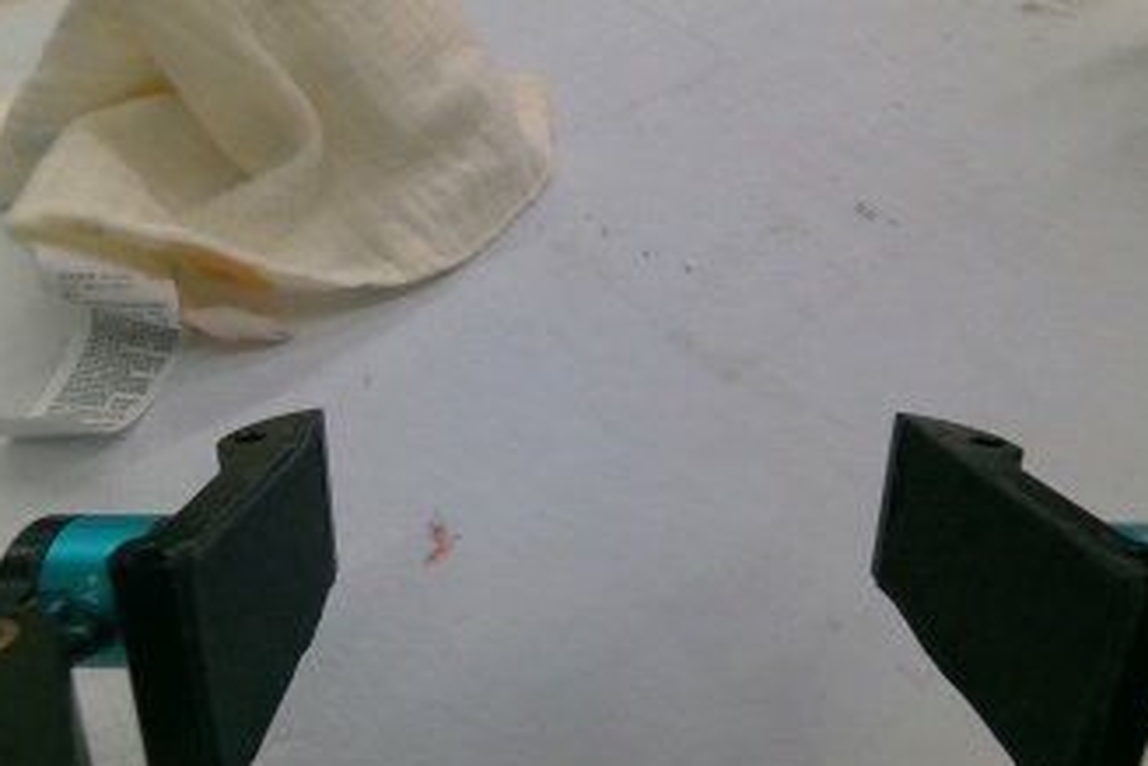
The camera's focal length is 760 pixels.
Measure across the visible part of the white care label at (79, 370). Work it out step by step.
Physical size ≈ 4.4 cm
Opposite edges: (52, 436), (121, 268)
Size in pixels = √((121 − 52)² + (436 − 268)²) = 182 px
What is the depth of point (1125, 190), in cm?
27.8
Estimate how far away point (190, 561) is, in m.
0.066
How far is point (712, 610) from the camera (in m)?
0.162
